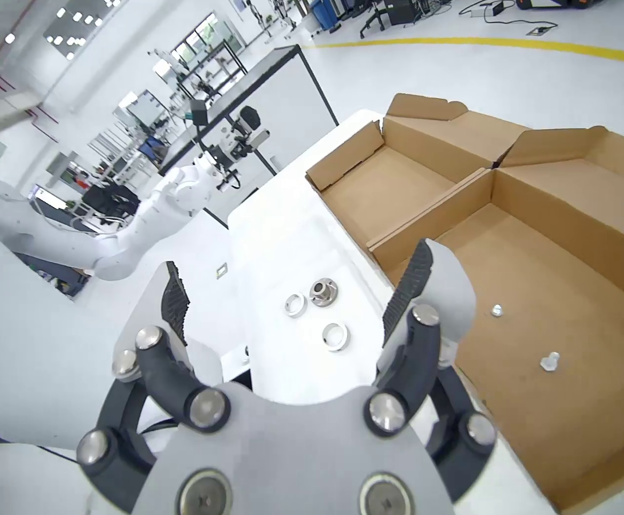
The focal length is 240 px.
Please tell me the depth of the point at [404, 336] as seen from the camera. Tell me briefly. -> Relative to the camera, the point at [404, 336] sits at a depth of 8.1 cm.
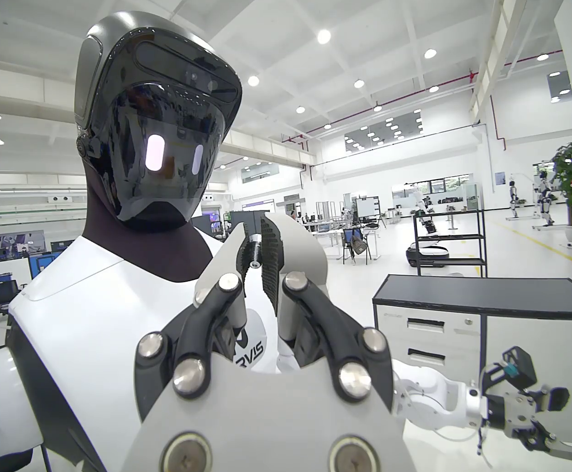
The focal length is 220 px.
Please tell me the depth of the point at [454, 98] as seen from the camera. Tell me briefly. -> Relative to the camera, the point at [454, 98] sits at a depth of 566.4 cm.
